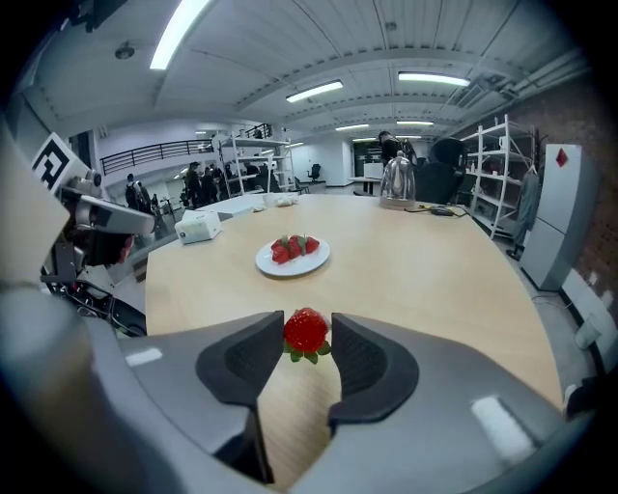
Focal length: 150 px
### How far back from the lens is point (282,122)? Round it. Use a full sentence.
From the viewpoint of this photo, point (282,122) is 3.8 metres away.

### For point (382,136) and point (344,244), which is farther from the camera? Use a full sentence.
Out of point (382,136) and point (344,244), the one further from the camera is point (382,136).

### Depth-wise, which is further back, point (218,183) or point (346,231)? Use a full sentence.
Between point (346,231) and point (218,183), the one that lies farther from the camera is point (218,183).

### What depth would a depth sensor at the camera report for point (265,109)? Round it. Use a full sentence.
The camera depth at point (265,109) is 3.0 metres.

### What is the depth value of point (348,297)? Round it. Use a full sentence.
The range from the camera to point (348,297) is 0.2 metres.

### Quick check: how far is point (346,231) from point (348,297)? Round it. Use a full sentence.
From point (346,231) to point (348,297) it is 0.2 metres.

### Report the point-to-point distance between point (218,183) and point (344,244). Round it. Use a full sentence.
The Euclidean distance from point (218,183) to point (344,244) measures 4.5 metres.

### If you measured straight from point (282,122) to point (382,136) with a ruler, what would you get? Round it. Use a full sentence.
The straight-line distance between point (282,122) and point (382,136) is 3.6 metres.

